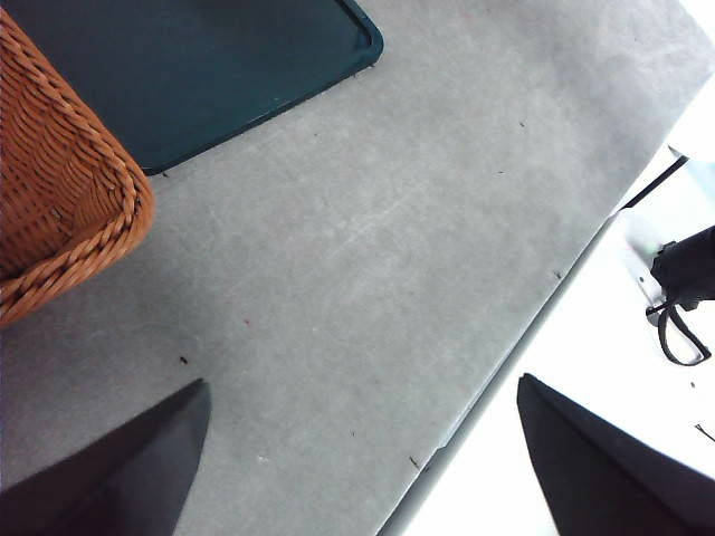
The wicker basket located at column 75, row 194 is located 0.23 m from the end effector's fingertips.
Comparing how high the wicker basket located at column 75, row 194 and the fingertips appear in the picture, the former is higher.
